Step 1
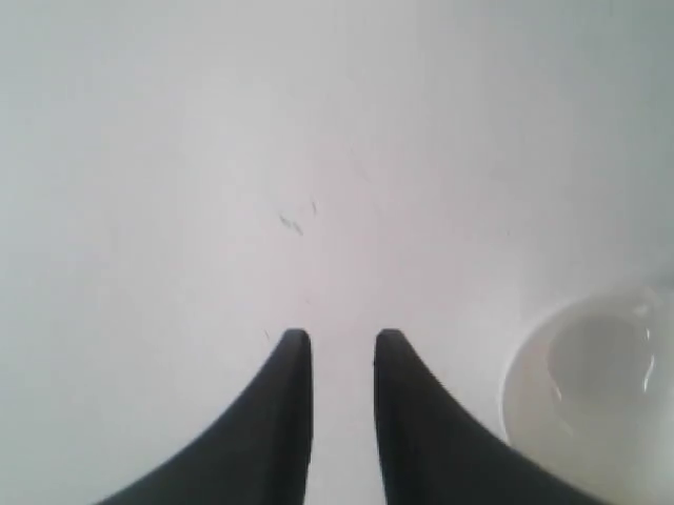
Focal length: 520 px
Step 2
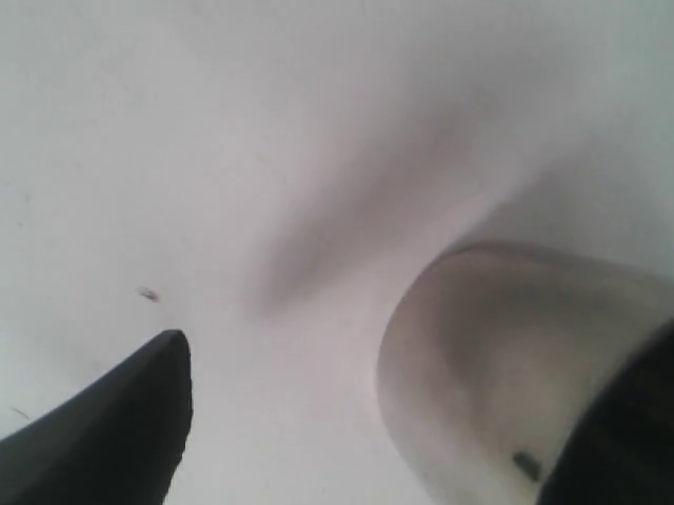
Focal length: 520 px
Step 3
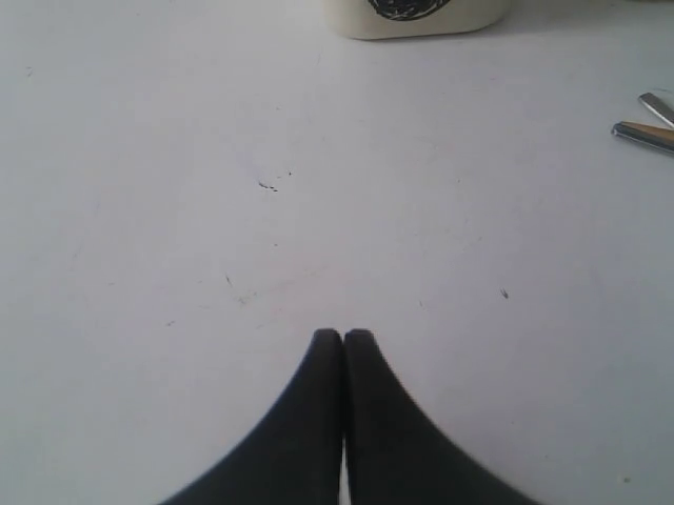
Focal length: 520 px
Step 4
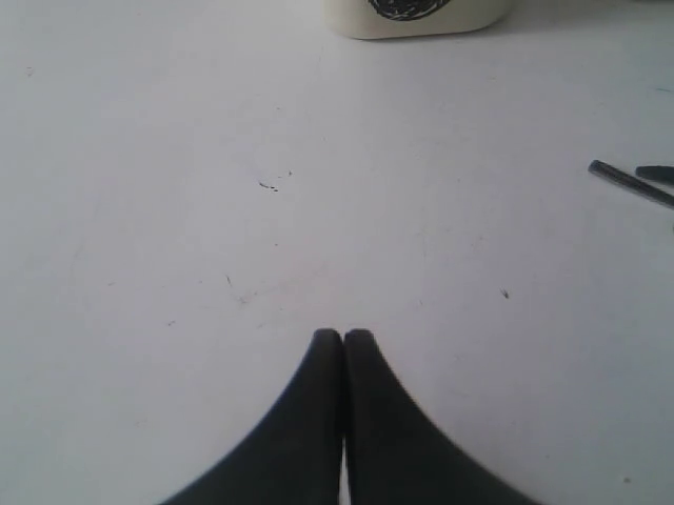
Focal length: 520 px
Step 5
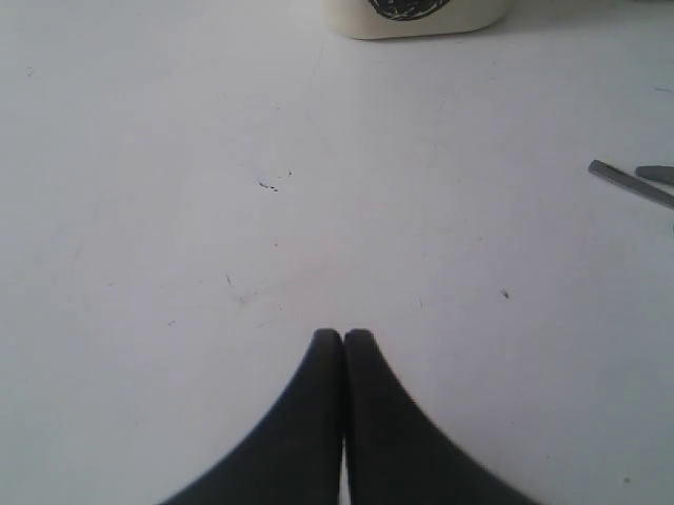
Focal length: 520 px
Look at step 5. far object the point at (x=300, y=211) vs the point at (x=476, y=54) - The point at (x=476, y=54)
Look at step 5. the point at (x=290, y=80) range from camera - 0.391 metres
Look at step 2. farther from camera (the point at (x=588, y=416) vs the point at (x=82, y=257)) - The point at (x=82, y=257)
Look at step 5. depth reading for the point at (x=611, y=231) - 0.273 metres
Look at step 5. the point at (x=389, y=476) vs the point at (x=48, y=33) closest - The point at (x=389, y=476)
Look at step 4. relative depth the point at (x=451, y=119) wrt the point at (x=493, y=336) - 0.108 metres
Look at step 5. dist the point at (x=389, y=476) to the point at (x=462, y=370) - 0.172 metres
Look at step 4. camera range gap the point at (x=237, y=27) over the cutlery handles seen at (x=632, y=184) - 0.157 metres
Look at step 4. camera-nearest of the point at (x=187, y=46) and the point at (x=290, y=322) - The point at (x=290, y=322)
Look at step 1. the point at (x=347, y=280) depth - 0.292 metres
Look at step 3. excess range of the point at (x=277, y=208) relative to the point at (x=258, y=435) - 0.227 metres
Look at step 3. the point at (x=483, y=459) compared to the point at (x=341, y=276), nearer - The point at (x=483, y=459)
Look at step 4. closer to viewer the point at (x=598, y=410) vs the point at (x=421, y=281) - The point at (x=598, y=410)
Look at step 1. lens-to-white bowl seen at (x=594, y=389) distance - 0.284 metres
